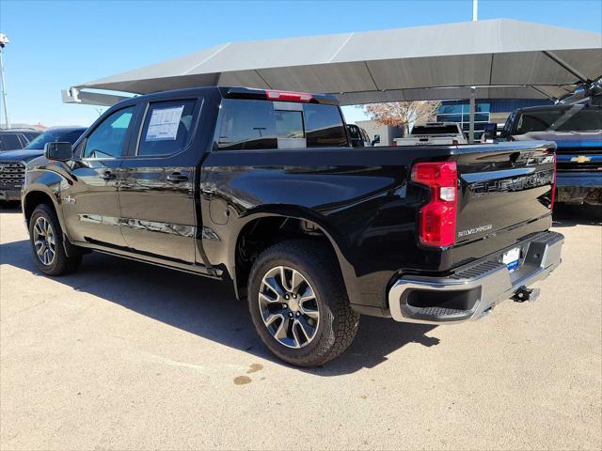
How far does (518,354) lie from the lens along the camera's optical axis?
140 inches

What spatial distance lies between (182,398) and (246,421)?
0.49 m

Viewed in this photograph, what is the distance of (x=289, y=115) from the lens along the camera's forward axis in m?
4.50

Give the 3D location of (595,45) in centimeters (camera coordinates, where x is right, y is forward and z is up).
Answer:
(796, 1355, 486)

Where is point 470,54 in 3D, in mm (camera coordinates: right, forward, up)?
(5096, 15070, 5125)

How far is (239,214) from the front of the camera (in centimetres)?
354

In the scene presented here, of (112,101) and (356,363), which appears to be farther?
(112,101)

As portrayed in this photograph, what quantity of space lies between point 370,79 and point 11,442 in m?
18.2

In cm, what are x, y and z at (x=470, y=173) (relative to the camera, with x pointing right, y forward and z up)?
(96, 285, 30)

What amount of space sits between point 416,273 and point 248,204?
4.19 ft

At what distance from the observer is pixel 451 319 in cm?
278

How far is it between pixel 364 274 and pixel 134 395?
63.8 inches

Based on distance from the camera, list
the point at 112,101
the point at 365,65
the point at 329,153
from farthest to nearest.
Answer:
the point at 112,101 > the point at 365,65 > the point at 329,153

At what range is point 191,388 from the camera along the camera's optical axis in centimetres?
321

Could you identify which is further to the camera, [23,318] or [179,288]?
[179,288]

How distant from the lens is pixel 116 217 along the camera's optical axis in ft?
15.5

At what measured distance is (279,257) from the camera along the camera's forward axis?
3.36 metres

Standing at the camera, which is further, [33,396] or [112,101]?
[112,101]

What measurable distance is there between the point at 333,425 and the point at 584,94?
11619 mm

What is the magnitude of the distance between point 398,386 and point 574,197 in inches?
249

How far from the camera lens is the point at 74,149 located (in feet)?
17.2

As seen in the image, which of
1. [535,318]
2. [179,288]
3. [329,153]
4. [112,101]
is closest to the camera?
[329,153]

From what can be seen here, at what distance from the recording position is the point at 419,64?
1677cm
